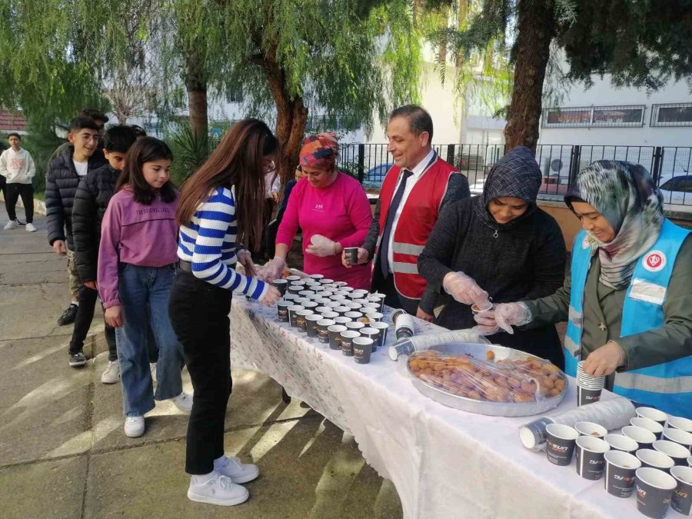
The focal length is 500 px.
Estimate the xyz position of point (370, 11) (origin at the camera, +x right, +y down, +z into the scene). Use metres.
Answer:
(0.21, -2.07, 4.16)

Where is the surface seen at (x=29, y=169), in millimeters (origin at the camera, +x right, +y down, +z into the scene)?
(-5762, -1638, 9102)

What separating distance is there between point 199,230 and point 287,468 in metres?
1.40

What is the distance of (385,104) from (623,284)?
6.50 meters

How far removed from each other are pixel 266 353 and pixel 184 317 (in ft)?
2.01

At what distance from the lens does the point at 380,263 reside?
112 inches

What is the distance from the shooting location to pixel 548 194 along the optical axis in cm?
801

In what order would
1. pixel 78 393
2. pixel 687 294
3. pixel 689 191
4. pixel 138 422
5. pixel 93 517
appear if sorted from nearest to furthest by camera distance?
1. pixel 687 294
2. pixel 93 517
3. pixel 138 422
4. pixel 78 393
5. pixel 689 191

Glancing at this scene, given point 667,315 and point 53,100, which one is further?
point 53,100

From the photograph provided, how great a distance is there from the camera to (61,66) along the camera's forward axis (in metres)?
5.23

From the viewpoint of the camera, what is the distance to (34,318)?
4.88 metres

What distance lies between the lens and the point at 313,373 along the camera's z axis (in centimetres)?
209

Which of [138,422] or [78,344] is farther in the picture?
[78,344]

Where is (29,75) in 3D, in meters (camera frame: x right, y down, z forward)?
(-3.26, -1.89, 5.15)

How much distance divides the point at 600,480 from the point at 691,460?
207mm

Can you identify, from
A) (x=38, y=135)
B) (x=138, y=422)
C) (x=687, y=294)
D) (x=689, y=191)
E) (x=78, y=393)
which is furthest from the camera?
(x=38, y=135)

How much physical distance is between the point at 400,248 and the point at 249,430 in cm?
141

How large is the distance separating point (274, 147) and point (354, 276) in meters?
1.29

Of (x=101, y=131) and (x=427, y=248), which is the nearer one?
(x=427, y=248)

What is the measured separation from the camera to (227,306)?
217cm

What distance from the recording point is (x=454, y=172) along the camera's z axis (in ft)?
8.63

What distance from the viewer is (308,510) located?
2.30m

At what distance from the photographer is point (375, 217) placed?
2.98 meters
